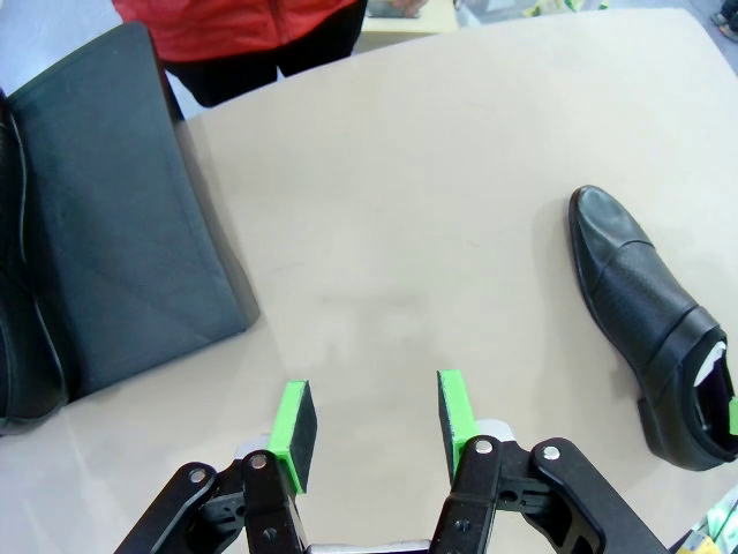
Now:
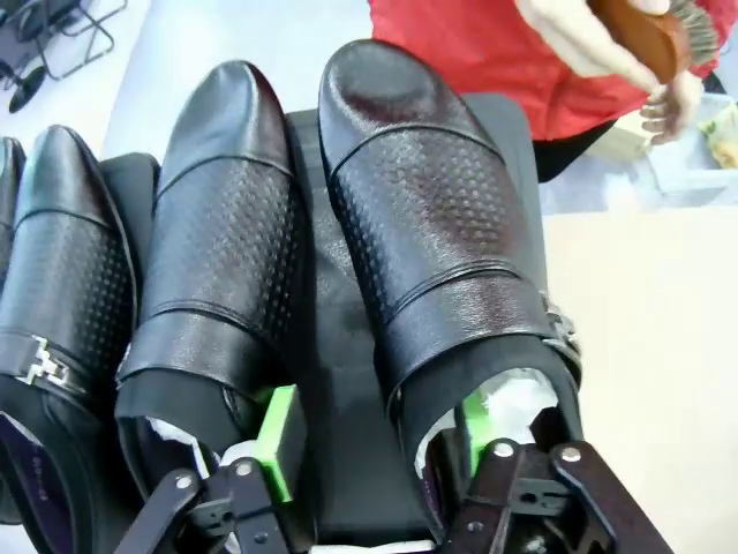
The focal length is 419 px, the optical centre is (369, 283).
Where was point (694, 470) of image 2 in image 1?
[458, 277]
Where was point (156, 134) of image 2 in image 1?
hidden
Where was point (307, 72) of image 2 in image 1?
hidden
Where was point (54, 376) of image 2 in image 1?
out of view
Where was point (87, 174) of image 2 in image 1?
out of view
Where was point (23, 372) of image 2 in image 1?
out of view
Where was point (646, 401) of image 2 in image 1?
[366, 220]
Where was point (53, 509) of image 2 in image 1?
out of view
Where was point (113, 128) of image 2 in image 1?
out of view
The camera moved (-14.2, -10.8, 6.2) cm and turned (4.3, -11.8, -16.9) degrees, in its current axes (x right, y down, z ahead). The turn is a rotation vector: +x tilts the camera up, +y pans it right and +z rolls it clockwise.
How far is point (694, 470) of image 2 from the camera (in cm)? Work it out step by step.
Match in image 1: (458, 277)
Lens distortion: too large to triangulate
Estimated depth ≈ 25.0 cm
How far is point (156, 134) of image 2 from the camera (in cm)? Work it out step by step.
Match in image 1: hidden, so can't triangulate
Estimated depth ≈ 152.8 cm
